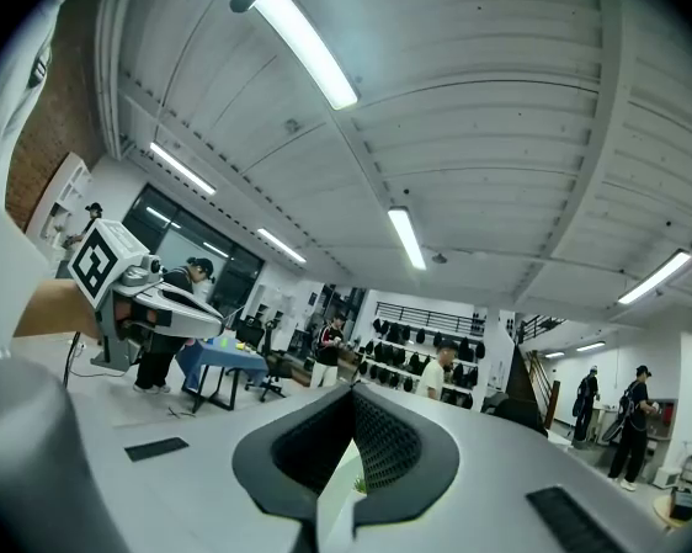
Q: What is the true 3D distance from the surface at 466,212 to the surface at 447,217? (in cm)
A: 23 cm
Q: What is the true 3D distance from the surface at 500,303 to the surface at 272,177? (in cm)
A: 436 cm
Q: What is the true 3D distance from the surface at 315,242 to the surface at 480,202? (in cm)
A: 301 cm
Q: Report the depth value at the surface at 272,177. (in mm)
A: 2402 mm
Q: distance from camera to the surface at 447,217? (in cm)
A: 199 cm
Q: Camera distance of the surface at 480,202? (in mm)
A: 1602 mm
